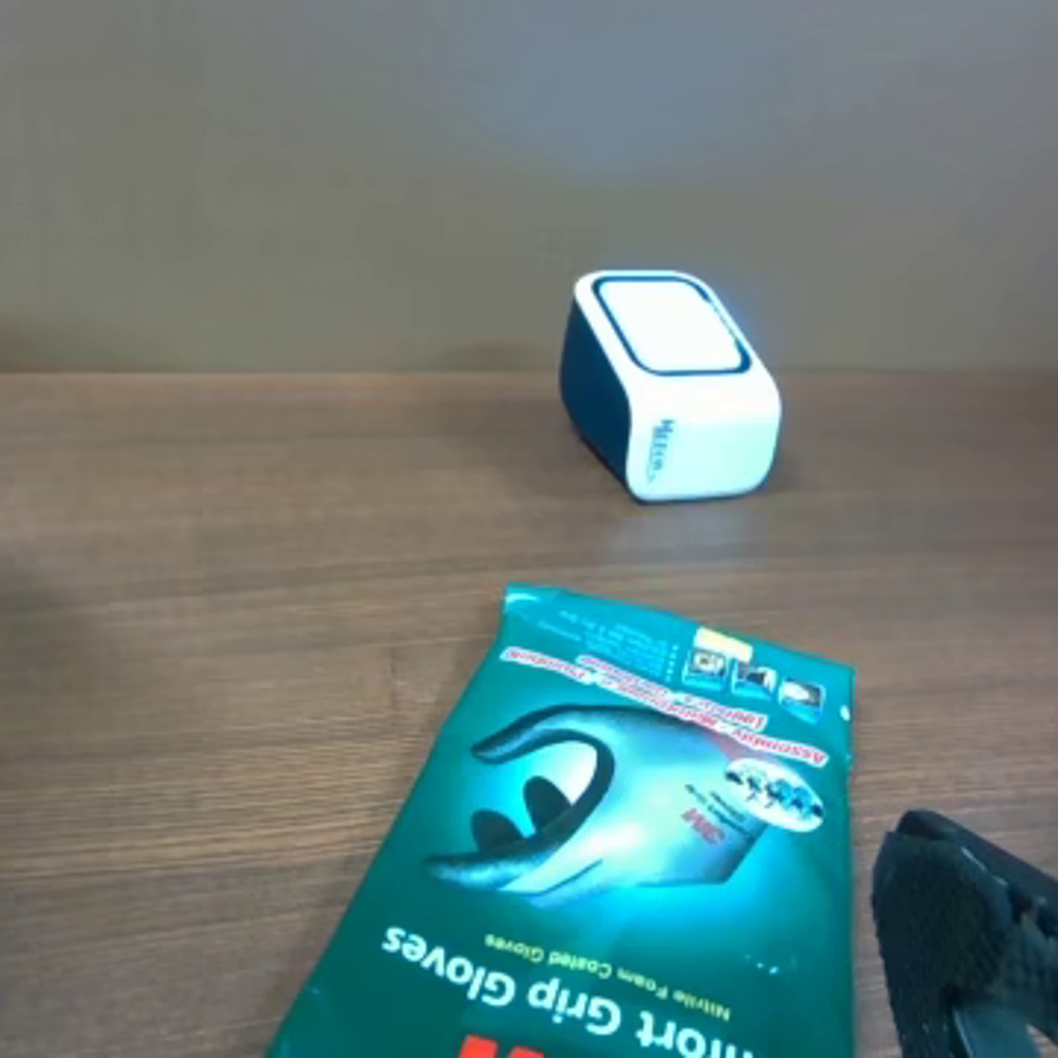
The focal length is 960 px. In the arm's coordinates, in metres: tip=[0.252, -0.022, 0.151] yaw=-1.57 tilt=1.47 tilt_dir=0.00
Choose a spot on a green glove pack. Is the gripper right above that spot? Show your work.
Green glove pack: at (598, 915)
Where the gripper would land: below the picture
Gap right in the picture ≈ 0.066 m
Gap up in the picture ≈ 0.103 m
Picture right, in the arm's axes = (cos(yaw), sin(yaw)) = (cos(-1.57), sin(-1.57)) = (0.001, -1.000)
Picture up, in the arm's axes = (-sin(yaw), cos(yaw)) = (1.000, 0.001)
Move = gap right · picture right + gap up · picture up = 0.066 · (0.001, -1.000) + 0.103 · (1.000, 0.001) = (0.103, -0.066) m
Target = tip + move = (0.252, -0.022) + (0.103, -0.066) = (0.355, -0.088) m
Distance to move = √(0.103² + (-0.066)²) = 0.122 m
Lined up (within 0.02 m)? 0.122 ≥ 0.02, so no
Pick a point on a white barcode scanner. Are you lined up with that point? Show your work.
White barcode scanner: at (668, 386)
Where the gripper would land: below the picture
Gap right in the picture ≈ 0.142 m
Gap up in the picture ≈ 0.384 m
Picture right, in the arm's axes = (cos(yaw), sin(yaw)) = (cos(-1.57), sin(-1.57)) = (0.001, -1.000)
Picture up, in the arm's axes = (-sin(yaw), cos(yaw)) = (1.000, 0.001)
Move = gap right · picture right + gap up · picture up = 0.142 · (0.001, -1.000) + 0.384 · (1.000, 0.001) = (0.384, -0.142) m
Target = tip + move = (0.252, -0.022) + (0.384, -0.142) = (0.636, -0.164) m
Distance to move = √(0.384² + (-0.142)²) = 0.409 m
Lined up (within 0.02 m)? 0.409 ≥ 0.02, so no
